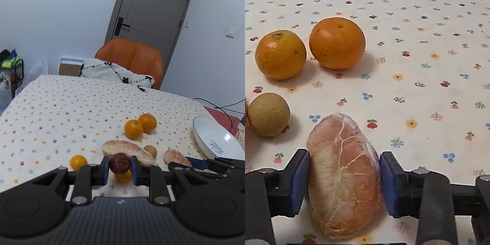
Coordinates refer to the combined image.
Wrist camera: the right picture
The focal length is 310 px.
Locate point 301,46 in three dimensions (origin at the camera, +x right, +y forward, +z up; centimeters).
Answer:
(-4.9, 22.3, 5.6)

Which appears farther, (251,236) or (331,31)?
(331,31)

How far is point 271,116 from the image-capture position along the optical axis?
180 mm

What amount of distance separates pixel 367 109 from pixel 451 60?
0.099 meters

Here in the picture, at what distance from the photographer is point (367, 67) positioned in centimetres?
25.2

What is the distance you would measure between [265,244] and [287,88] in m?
0.179

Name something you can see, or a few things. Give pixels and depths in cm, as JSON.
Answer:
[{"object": "tan round fruit", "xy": [268, 114], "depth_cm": 17.9}, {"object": "peeled pomelo segment", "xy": [344, 174], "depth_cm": 12.9}]

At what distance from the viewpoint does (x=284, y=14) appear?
319 mm

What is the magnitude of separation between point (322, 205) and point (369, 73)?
5.56 inches

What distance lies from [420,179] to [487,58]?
207 millimetres

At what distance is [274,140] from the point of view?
19.0 cm

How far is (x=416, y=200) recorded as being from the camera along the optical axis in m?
0.100

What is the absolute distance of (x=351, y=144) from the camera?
0.138 m

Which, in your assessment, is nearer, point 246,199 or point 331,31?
point 246,199

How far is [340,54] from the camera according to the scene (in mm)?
227

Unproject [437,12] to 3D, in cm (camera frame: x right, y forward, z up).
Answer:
(8.3, 33.7, 12.4)

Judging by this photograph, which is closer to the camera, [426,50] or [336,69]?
[336,69]

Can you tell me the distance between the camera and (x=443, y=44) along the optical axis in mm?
283
